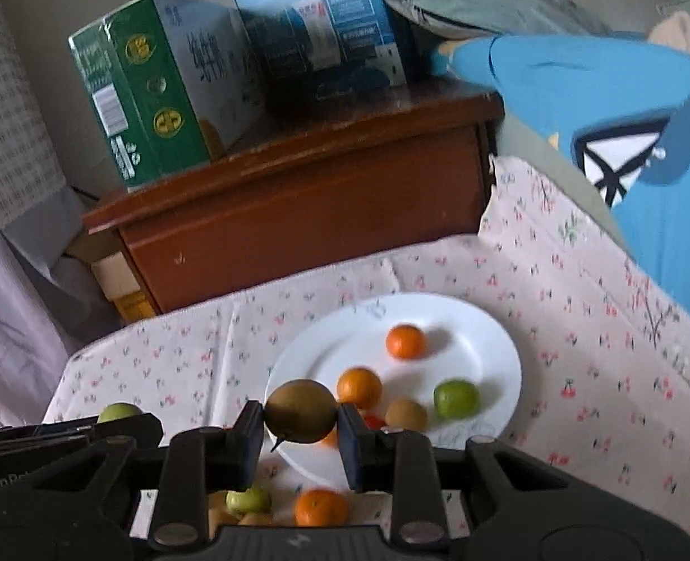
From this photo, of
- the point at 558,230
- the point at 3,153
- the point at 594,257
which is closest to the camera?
the point at 594,257

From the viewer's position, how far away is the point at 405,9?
0.454 metres

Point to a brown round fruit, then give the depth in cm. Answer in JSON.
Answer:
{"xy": [302, 410], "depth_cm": 13.4}

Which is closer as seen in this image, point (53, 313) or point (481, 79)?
point (481, 79)

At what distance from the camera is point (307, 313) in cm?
43.8

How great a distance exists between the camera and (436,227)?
1.591ft

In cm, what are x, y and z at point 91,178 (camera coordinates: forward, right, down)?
(77.4, -54.5, -23.7)

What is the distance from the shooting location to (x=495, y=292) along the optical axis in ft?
1.294

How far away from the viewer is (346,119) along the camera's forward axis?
0.416m

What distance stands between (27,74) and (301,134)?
694 mm

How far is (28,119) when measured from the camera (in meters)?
0.544

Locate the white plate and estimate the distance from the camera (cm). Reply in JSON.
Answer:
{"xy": [473, 330], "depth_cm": 34.3}

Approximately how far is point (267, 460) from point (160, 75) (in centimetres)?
37.2

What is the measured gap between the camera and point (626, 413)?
0.785 feet

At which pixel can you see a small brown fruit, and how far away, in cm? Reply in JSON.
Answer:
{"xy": [405, 414], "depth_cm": 26.9}

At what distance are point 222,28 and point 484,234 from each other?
1.453 ft

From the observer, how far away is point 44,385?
0.575 metres

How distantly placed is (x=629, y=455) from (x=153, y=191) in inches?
19.27

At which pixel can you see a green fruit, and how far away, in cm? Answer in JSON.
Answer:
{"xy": [456, 399], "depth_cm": 26.8}

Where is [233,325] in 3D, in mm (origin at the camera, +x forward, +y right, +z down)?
(452, -124, 50)

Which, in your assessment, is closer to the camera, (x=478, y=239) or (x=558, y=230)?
(x=558, y=230)
